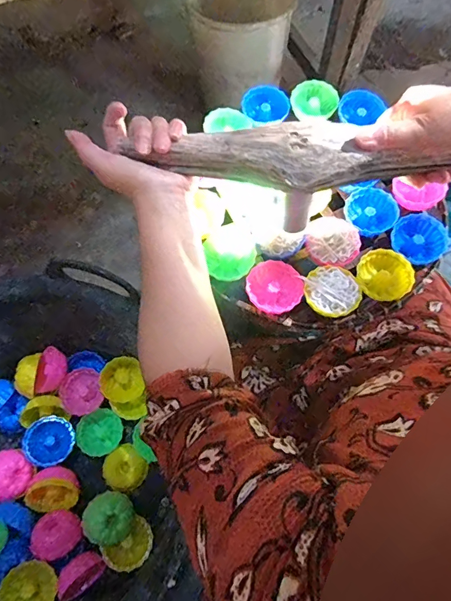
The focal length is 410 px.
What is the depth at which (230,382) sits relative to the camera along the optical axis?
34.2 centimetres

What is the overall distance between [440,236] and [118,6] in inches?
44.72

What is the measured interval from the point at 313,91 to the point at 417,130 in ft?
0.944

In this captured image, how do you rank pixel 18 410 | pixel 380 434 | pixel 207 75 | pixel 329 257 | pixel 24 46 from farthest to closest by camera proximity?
pixel 24 46, pixel 207 75, pixel 18 410, pixel 329 257, pixel 380 434

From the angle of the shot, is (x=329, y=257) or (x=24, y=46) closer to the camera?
(x=329, y=257)

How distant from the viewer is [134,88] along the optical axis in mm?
1266

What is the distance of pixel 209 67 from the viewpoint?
93.2 cm

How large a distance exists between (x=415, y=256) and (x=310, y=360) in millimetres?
216

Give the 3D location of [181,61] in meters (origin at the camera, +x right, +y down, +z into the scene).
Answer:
(-0.127, -0.698, 1.212)

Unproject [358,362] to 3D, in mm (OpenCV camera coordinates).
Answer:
(194, 90, 584)

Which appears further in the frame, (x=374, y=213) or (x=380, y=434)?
(x=374, y=213)

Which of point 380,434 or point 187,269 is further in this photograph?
point 187,269

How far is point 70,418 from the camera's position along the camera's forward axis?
0.552m

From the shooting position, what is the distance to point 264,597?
0.184 metres

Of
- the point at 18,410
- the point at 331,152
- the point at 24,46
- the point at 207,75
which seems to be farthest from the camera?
the point at 24,46

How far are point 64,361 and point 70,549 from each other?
0.769ft

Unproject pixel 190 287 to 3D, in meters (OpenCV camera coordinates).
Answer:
(-0.030, -0.011, 0.352)

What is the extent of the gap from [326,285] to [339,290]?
0.050ft

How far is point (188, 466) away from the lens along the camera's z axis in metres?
0.278

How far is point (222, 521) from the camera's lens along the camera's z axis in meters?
0.229

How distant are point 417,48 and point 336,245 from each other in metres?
1.150

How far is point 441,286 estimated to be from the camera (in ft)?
2.117

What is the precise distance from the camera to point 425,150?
0.340 metres
